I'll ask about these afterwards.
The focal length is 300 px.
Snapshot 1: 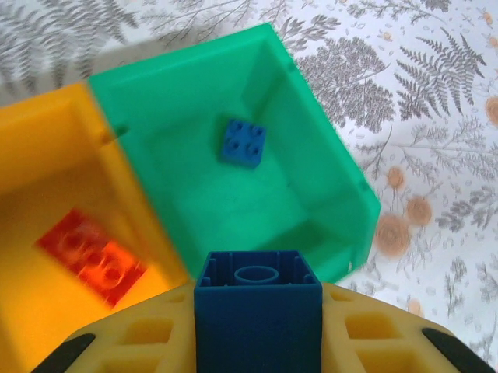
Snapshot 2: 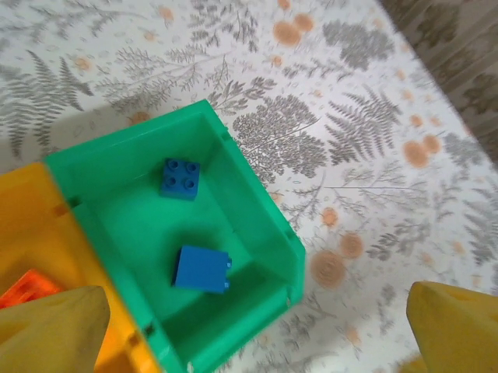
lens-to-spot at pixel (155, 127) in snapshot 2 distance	9 in
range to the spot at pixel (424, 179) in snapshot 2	16 in
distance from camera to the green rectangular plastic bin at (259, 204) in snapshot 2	9 in
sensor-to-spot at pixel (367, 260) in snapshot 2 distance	13 in
